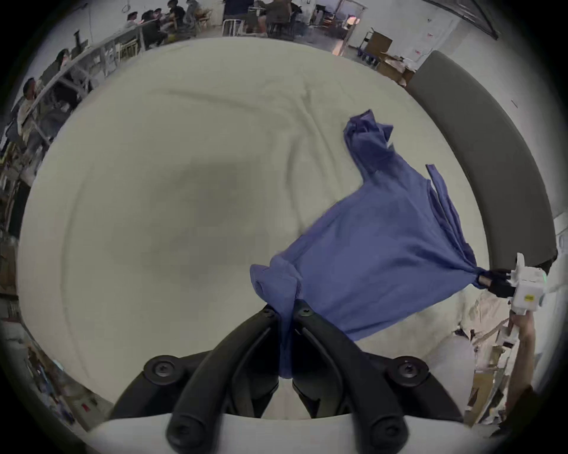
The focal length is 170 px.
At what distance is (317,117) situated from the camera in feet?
1.012

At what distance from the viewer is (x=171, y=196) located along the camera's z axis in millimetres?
194

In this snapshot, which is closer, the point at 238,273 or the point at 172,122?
the point at 238,273

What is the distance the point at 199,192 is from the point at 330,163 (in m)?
0.211

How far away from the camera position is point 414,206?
27.6 centimetres

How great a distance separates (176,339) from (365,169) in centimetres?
39.7

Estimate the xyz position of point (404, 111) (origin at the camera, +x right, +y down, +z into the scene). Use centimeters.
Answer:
(53.5, -51.6, 50.6)

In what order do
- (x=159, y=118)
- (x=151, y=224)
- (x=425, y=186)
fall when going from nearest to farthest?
1. (x=151, y=224)
2. (x=159, y=118)
3. (x=425, y=186)

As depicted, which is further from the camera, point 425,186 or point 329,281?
point 425,186

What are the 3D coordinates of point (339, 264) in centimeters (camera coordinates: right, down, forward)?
(7.3, 4.8, 21.0)

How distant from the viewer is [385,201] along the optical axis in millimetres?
255

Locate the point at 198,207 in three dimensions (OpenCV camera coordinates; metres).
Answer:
(-0.110, -0.025, 0.198)

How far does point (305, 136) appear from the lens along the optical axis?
27.8cm

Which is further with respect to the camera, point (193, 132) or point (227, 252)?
point (193, 132)

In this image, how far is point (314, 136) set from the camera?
0.932 feet

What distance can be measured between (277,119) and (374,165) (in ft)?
0.685

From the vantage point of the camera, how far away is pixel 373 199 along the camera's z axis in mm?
254

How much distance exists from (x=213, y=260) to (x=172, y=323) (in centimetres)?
9.6

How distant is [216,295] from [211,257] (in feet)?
0.148

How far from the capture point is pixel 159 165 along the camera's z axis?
0.662 ft

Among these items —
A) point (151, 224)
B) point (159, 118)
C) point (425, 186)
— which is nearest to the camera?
point (151, 224)

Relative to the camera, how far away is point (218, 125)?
0.246m

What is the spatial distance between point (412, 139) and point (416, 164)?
150 millimetres
